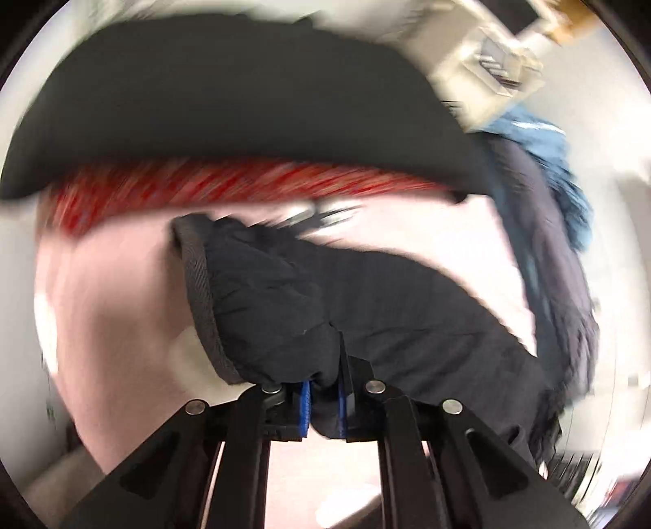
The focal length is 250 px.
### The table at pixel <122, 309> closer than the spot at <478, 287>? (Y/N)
Y.

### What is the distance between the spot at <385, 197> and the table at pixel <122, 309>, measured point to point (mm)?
About 285 millimeters.

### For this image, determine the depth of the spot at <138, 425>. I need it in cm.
About 11.5 centimeters.

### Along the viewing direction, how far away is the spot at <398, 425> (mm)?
About 57 millimeters.

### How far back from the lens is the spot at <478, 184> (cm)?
About 28.0 centimeters.

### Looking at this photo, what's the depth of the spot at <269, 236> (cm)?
About 20.4 centimeters.

